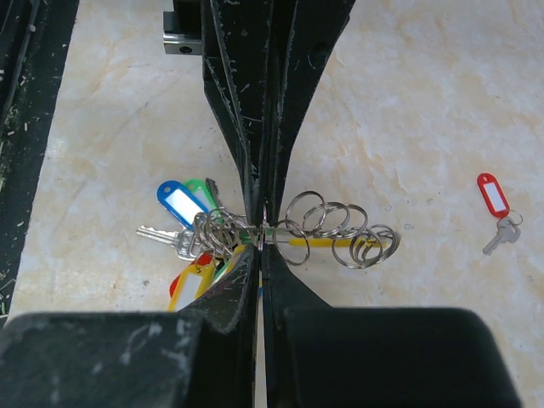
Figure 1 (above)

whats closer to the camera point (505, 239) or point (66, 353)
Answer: point (66, 353)
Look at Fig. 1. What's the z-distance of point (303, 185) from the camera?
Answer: roughly 295 millimetres
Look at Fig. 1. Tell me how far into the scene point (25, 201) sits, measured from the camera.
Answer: roughly 254 millimetres
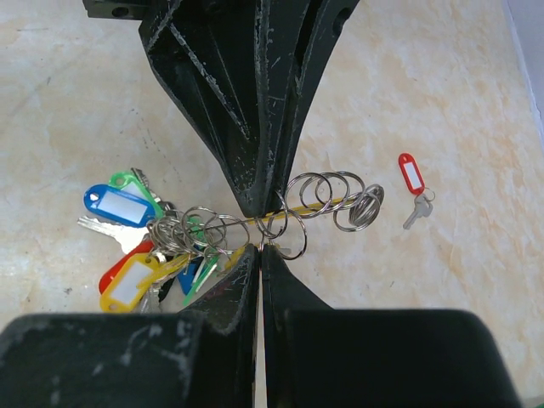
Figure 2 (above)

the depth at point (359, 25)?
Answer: roughly 391 millimetres
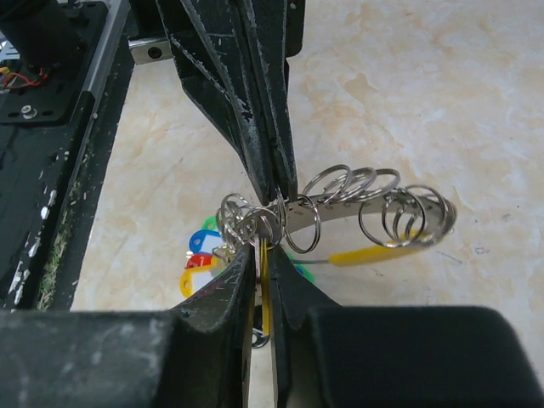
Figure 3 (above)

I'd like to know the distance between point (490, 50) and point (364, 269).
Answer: roughly 284 millimetres
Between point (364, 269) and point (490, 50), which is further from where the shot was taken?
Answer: point (490, 50)
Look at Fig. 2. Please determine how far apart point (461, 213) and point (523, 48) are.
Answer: roughly 353 millimetres
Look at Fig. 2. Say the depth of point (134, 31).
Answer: roughly 273 millimetres
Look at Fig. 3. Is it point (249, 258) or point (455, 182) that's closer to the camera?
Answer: point (249, 258)
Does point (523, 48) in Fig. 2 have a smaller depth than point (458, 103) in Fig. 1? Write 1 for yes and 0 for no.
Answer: 0
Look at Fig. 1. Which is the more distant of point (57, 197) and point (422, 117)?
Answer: point (422, 117)
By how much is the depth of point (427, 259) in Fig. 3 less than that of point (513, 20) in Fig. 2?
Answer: 301 millimetres
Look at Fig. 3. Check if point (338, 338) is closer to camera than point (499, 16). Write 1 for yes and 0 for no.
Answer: 1
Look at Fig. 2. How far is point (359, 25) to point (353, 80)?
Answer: roughly 81 millimetres
